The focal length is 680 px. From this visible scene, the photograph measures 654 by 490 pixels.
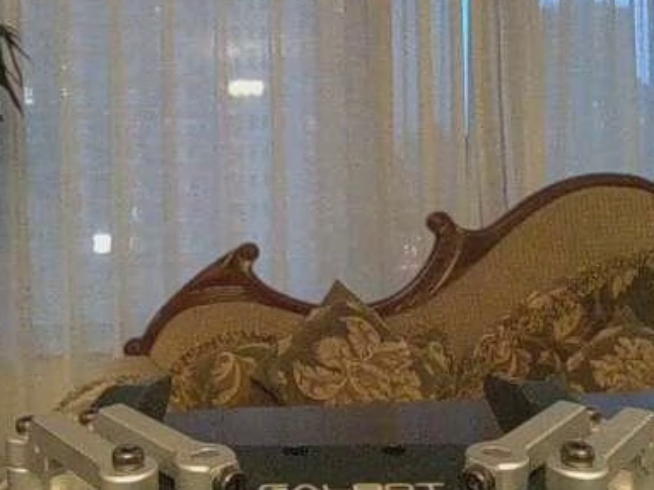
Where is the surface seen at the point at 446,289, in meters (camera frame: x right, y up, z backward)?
(0.344, -0.128, -1.973)

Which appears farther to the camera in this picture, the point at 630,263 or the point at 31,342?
the point at 31,342

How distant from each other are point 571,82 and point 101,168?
1.847 meters

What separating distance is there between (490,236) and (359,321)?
0.582 m

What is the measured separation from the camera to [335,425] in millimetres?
603

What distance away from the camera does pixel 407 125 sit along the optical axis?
2.589 m

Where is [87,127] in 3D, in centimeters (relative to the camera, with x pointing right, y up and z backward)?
(-87.5, 43.2, -241.6)

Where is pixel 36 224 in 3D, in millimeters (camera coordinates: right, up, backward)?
(-1061, 75, -2409)

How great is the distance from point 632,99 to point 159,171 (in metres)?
1.884

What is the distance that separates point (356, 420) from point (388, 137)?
6.744 ft

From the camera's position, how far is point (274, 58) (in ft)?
8.190

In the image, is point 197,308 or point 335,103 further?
point 335,103

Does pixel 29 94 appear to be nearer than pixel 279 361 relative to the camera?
No

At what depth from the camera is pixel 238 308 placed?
72.79 inches

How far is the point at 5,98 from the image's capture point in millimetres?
2346

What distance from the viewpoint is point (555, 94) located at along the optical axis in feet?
8.818

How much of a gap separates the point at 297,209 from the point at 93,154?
78.2 centimetres

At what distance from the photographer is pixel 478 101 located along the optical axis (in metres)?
2.634

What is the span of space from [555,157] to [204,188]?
1385 millimetres

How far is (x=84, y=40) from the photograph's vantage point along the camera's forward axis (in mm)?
2389

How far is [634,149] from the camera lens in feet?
8.994
